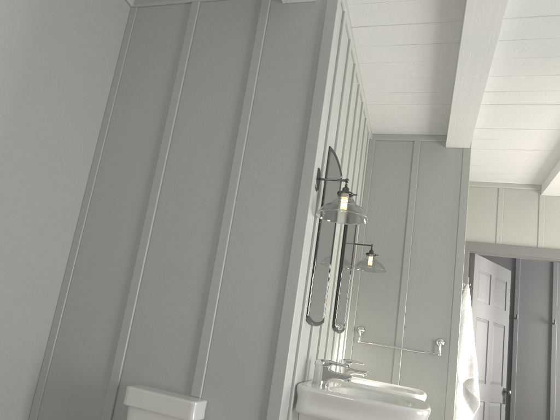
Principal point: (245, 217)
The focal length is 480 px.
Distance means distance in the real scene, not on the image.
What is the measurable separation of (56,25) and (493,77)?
2449 millimetres

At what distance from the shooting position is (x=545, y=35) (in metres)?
2.46

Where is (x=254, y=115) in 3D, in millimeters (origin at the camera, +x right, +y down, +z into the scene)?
(38, -484, 2297)

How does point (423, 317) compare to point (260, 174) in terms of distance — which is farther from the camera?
point (423, 317)

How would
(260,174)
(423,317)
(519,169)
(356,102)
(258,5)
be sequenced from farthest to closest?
1. (519,169)
2. (423,317)
3. (356,102)
4. (258,5)
5. (260,174)

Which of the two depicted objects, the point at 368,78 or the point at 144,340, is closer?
the point at 144,340

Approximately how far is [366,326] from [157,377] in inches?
76.5

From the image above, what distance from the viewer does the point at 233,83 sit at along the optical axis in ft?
7.82

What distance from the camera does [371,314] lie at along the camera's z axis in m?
3.58

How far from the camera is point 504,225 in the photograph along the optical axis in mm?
4392

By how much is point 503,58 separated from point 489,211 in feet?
6.93

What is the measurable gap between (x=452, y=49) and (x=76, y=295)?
7.88ft

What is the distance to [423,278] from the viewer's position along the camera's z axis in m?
3.53

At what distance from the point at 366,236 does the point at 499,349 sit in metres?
2.09

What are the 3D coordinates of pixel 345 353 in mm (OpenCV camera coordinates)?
(731, 999, 3550)

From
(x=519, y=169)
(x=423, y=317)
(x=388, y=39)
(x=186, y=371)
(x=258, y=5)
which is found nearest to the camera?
(x=186, y=371)

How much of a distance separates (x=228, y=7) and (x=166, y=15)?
367 mm

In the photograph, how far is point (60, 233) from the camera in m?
2.35

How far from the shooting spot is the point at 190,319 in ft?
6.98

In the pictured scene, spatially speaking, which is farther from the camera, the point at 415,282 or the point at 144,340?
the point at 415,282

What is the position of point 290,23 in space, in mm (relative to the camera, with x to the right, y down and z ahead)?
(219, -952, 2368)

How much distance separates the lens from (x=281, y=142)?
2211 millimetres

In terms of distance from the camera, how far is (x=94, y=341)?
225 centimetres
